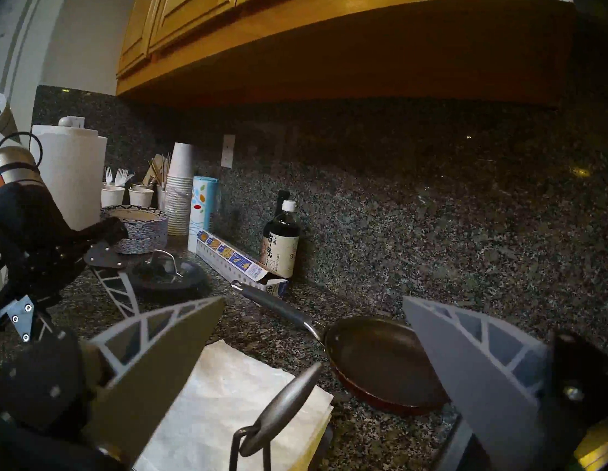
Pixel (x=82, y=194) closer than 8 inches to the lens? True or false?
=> False.
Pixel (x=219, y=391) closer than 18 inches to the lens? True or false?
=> True.
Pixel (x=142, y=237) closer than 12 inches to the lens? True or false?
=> False.
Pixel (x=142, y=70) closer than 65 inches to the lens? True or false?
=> True.
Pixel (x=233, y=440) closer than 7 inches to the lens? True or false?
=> True.
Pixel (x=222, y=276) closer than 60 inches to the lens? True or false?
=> True.
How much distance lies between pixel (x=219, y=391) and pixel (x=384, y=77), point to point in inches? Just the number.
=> 20.1
